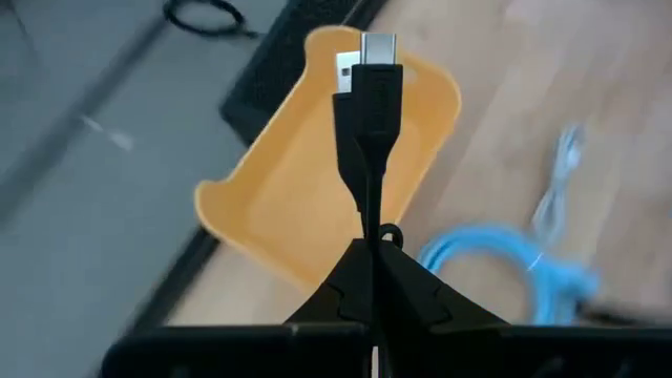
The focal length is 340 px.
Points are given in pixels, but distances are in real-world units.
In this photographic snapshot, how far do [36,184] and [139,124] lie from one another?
16.53 inches

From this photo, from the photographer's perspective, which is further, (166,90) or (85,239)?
(166,90)

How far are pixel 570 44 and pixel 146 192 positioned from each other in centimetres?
127.5

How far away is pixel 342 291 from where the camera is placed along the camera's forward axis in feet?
0.234

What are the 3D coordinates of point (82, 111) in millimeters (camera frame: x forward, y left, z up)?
(1324, 1011, 319)

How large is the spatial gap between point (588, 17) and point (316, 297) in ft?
1.598

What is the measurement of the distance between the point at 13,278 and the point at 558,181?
157.0 cm

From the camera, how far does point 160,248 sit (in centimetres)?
114.1

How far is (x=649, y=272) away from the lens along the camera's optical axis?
0.302 meters

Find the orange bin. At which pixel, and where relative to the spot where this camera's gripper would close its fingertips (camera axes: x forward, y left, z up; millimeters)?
[305, 200], offset (213, 42, 12)

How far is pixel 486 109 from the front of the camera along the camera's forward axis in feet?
1.160

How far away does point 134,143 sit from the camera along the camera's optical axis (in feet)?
4.184

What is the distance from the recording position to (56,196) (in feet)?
4.003

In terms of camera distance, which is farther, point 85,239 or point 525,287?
point 85,239

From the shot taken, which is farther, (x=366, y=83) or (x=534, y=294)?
(x=534, y=294)

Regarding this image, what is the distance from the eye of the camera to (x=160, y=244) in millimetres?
1146

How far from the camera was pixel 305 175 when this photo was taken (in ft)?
1.079

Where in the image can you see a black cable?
(370,138)

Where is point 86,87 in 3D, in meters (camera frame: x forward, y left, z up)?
(1.356, 1.019, 0.424)
